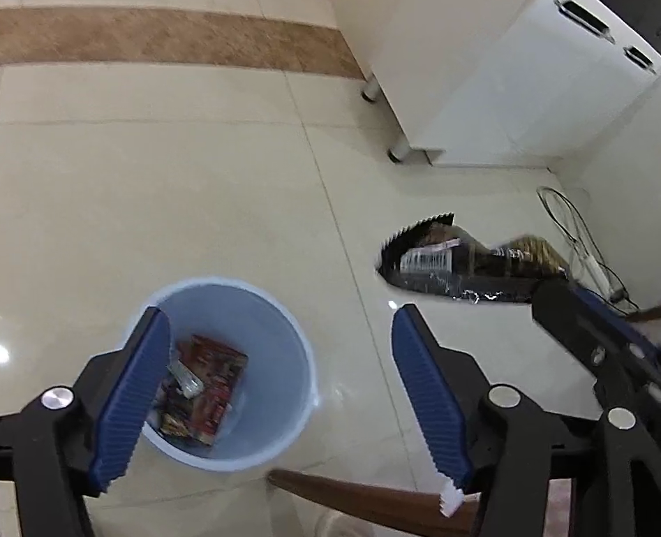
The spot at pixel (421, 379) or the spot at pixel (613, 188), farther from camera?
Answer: The spot at pixel (613, 188).
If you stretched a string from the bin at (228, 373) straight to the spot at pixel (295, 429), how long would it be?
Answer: 23.0 cm.
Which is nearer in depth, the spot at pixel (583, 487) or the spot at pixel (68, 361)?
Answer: The spot at pixel (583, 487).
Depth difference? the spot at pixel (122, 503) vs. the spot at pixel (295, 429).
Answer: 8.0 cm.
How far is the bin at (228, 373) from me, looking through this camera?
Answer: 69.5 cm.
